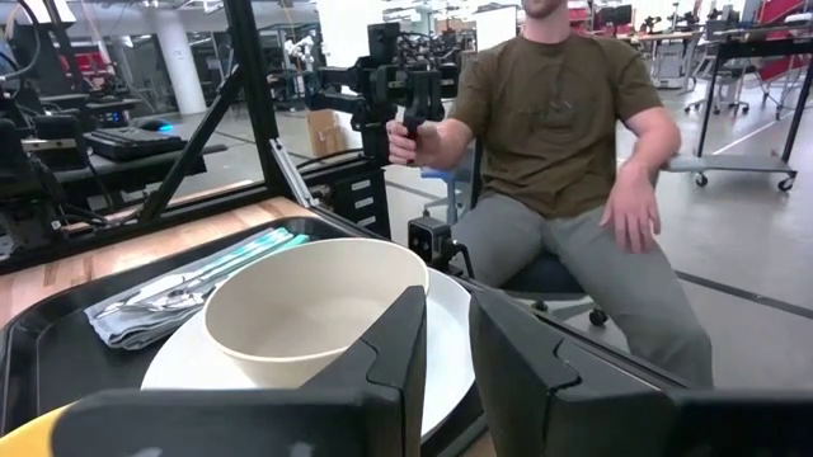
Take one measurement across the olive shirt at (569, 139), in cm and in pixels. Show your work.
Real size: about 37.3 cm
Endpoints: (524, 38), (598, 205)
Apparent size = sqrt((598 - 524)^2 + (205 - 38)^2) = 183 px
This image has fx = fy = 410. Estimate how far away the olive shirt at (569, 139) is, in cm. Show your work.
Distance from the camera = focal length * real size / apparent size = 410 * 37.3 / 183 = 83.6 cm
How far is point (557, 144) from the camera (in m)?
0.836
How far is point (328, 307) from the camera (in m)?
0.396
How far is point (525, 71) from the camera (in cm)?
82.8
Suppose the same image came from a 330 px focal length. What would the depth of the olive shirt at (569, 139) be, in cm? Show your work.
Distance from the camera = focal length * real size / apparent size = 330 * 37.3 / 183 = 67.3 cm
